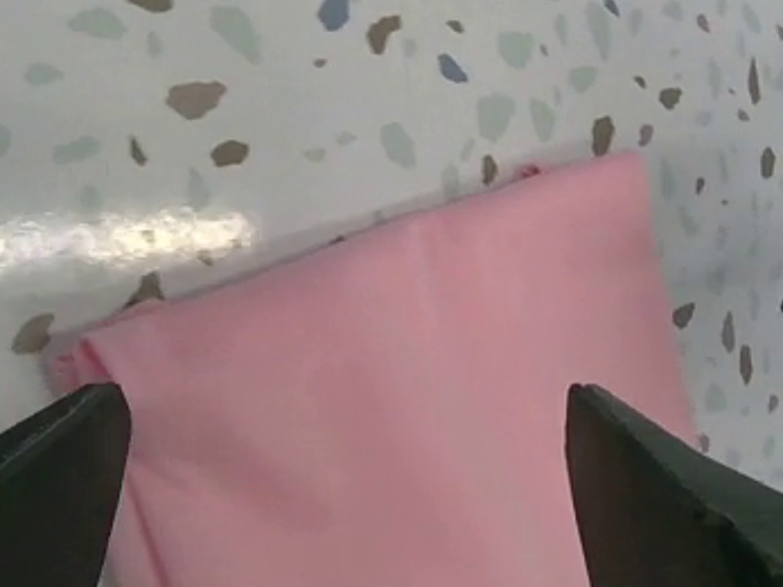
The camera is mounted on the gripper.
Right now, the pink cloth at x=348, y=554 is 14.3 centimeters from the gripper tips.
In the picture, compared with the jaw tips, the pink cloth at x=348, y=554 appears lower.
